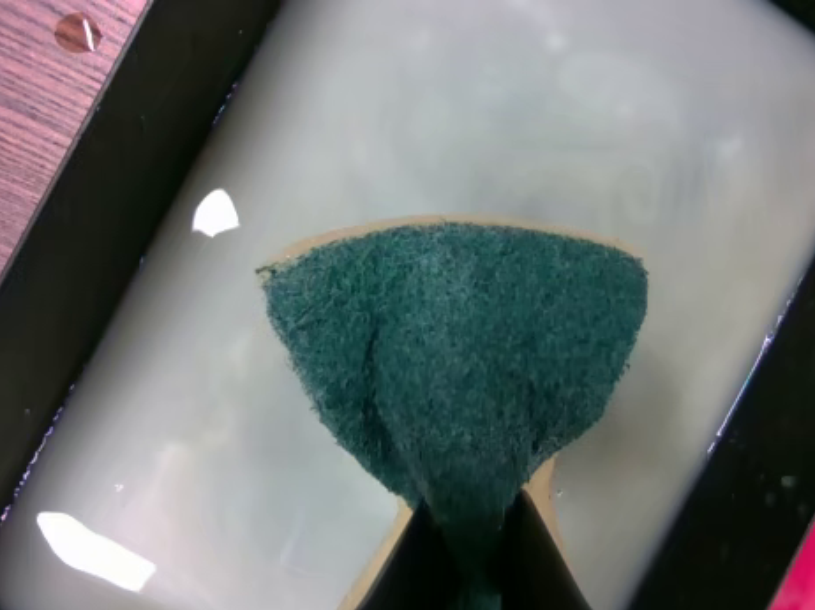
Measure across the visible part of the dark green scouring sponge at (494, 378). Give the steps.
Real size ~ 5.0 cm
Opposite edges: (361, 463), (646, 283)
Size in pixels = sqrt((646 - 361)**2 + (463 - 283)**2) = 337 px
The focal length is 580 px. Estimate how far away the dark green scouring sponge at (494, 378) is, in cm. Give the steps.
Depth = focal length * real size / size in pixels = 580 * 5.0 / 337 = 8.6 cm
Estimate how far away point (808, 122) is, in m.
0.176
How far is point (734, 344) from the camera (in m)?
0.177
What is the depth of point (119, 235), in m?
0.134
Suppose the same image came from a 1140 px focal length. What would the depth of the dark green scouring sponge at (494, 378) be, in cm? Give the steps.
Depth = focal length * real size / size in pixels = 1140 * 5.0 / 337 = 16.9 cm
